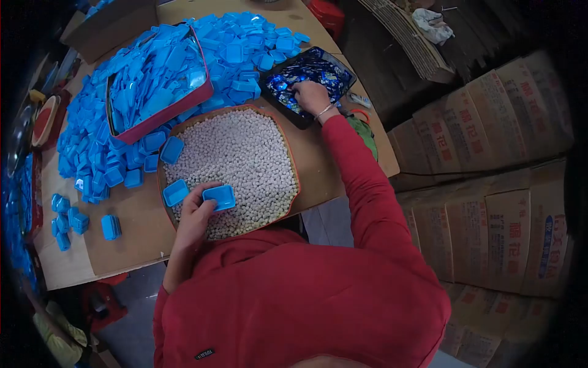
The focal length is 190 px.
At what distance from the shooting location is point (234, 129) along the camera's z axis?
15.67 inches

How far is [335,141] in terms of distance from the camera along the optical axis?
0.379 metres

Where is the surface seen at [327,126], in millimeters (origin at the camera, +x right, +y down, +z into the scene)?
(73, -140, 389)

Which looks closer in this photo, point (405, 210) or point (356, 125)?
point (356, 125)

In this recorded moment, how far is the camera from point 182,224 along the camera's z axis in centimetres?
27.9

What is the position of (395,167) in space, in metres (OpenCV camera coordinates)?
(0.342, -0.078, 0.564)

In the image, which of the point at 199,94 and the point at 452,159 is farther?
the point at 452,159

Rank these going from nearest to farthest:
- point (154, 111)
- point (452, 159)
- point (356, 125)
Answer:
point (154, 111), point (356, 125), point (452, 159)

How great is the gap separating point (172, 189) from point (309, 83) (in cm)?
39.5

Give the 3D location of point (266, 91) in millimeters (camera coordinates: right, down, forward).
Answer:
(-77, -286, 485)

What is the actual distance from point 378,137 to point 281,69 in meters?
0.377

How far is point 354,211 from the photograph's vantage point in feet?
1.104

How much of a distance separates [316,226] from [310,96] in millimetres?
977

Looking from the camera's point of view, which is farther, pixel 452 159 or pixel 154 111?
pixel 452 159

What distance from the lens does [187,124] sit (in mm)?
377

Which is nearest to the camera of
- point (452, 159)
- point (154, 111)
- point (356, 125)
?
point (154, 111)

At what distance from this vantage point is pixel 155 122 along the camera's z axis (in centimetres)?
30.3

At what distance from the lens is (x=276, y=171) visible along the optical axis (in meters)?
0.419

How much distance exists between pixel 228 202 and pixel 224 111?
22.6 cm

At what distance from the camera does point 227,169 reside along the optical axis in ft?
1.281

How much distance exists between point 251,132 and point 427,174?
1.240 meters

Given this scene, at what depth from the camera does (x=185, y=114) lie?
357mm

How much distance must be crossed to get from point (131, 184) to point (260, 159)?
341 millimetres
